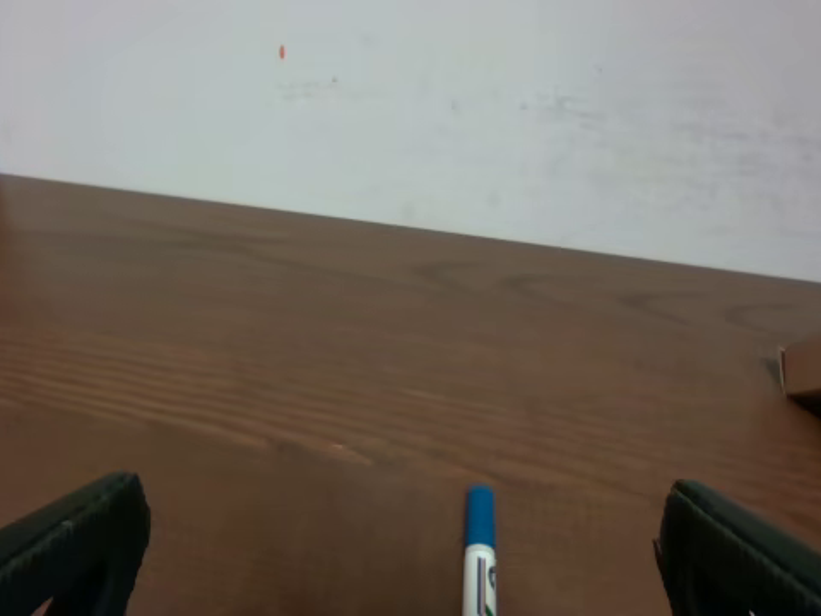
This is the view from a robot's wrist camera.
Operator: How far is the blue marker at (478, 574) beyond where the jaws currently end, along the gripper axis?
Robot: Still 10.1 centimetres.
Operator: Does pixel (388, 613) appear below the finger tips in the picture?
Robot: Yes.
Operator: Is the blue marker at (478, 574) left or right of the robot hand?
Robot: That's right.
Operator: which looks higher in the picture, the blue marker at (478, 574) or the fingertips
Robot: In the picture, the fingertips appear higher than the blue marker at (478, 574).
